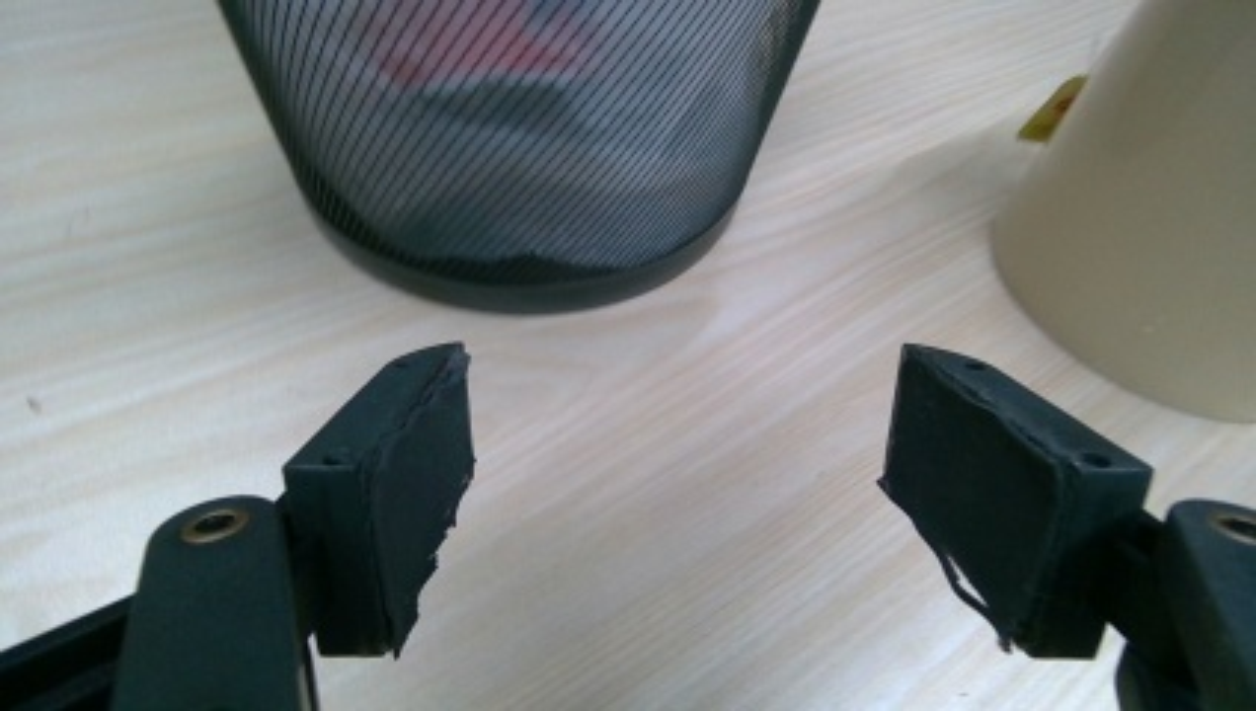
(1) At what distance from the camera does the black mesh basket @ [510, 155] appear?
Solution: 7.4 inches.
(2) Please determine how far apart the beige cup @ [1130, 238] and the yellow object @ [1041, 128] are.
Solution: It's about 3.7 inches.
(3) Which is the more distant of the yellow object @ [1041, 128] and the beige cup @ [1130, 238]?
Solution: The yellow object is the farther one.
